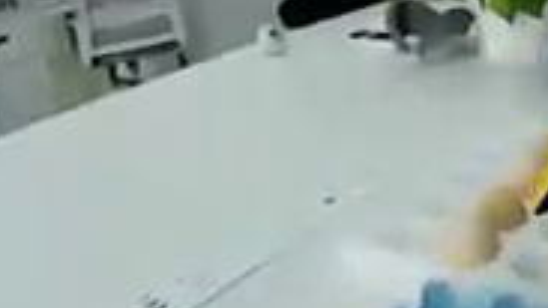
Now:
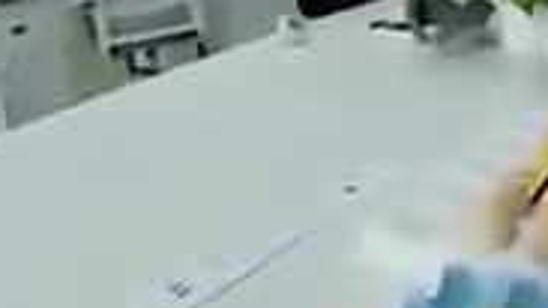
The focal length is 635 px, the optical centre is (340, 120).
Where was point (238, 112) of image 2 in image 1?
[217, 123]
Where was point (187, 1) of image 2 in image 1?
[167, 12]
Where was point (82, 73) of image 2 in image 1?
[63, 84]
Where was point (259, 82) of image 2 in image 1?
[238, 93]
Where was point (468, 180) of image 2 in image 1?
[449, 193]
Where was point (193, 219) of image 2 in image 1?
[170, 233]
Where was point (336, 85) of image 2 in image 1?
[316, 96]
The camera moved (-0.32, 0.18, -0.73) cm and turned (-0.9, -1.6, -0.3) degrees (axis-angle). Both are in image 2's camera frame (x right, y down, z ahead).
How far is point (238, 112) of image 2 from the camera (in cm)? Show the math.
Match in image 1: (217, 123)
Lens distortion: small
Without the rotation = (217, 123) rotated by (0.9, 1.6, 0.3) degrees = (235, 112)
Disparity in x = 235 - 238 = -3 px, too small to triangulate
Depth by eye ≈ 84.2 cm
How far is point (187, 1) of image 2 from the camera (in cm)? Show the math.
Match in image 1: (167, 12)
Lens distortion: too large to triangulate
Depth by eye ≈ 289.6 cm
